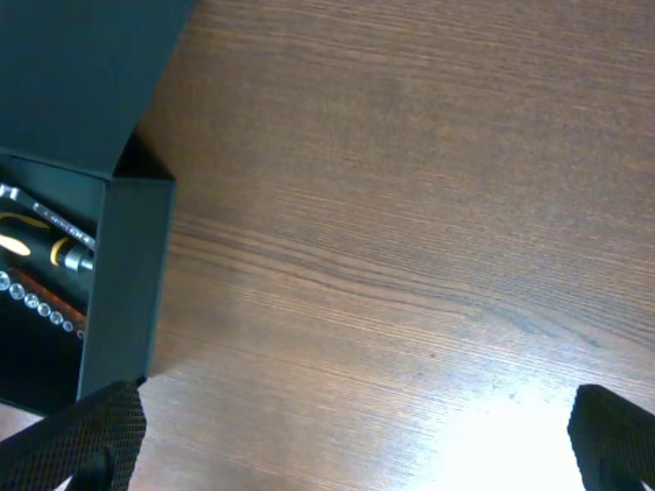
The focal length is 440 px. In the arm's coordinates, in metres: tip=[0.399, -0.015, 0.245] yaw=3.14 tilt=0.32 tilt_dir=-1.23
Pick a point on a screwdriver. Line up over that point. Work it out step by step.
Screwdriver: at (15, 231)
Going straight down, the gripper lands at: (394, 247)
Error right in the picture ≈ -0.304 m
Error up in the picture ≈ 0.012 m
Picture right, in the arm's axes = (cos(yaw), sin(yaw)) = (cos(3.14), sin(3.14)) = (-1.000, 0.002)
Picture up, in the arm's axes = (-sin(yaw), cos(yaw)) = (-0.002, -1.000)
Move = error right × picture right + error up × picture up = -0.304 × (-1.000, 0.002) + 0.012 × (-0.002, -1.000) = (0.304, -0.013) m
Target = tip + move = (0.399, -0.015) + (0.304, -0.013) = (0.703, -0.028) m
Distance to move = √(0.304² + (-0.013)²) = 0.304 m
Lined up already (within 0.02 m)? 0.304 ≥ 0.02, so no
